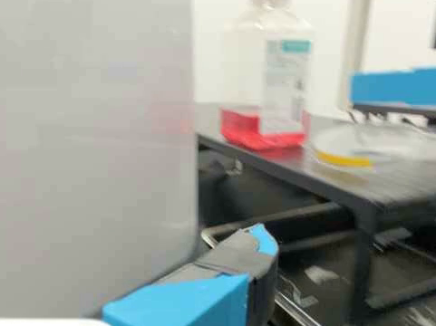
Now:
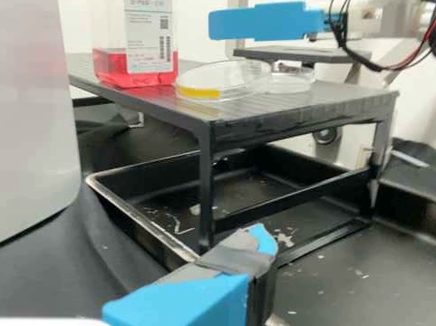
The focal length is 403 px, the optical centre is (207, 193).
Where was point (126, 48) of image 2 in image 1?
[261, 110]
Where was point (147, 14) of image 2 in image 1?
[285, 76]
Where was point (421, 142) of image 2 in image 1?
out of view
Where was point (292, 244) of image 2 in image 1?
out of view
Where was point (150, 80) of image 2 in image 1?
[280, 141]
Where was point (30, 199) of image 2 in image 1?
[151, 254]
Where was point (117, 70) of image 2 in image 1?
[248, 131]
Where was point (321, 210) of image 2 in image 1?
out of view
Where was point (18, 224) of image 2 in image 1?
[138, 278]
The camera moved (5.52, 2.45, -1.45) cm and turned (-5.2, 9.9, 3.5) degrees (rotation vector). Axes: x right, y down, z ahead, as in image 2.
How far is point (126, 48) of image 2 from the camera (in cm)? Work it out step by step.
Match in image 1: (261, 110)
Lens distortion: small
Corrected for the turn = (261, 110) rotated by (5.2, -9.9, -3.5) degrees = (185, 71)
Shift in x = 185 - 126 = 59 px
Pixels from centre = 185 - 207 = -22 px
Depth = (focal length * move right - pixels from centre * move ahead) / shift = (403 * 5.52 - (-22) * (-1.45)) / 59 = (2224.56 - 31.9) / 59 = 2192.66 / 59 = 37.2 cm
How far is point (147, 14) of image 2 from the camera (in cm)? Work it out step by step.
Match in image 1: (285, 76)
Lens distortion: small
Corrected for the turn = (285, 76) rotated by (5.2, -9.9, -3.5) degrees = (207, 35)
Shift in x = 207 - 147 = 60 px
Pixels from centre = 207 - 207 = 0 px
Depth = (focal length * move right - pixels from centre * move ahead) / shift = (403 * 5.52 - 0 * (-1.45)) / 60 = (2224.56 - 0) / 60 = 2224.56 / 60 = 37.1 cm
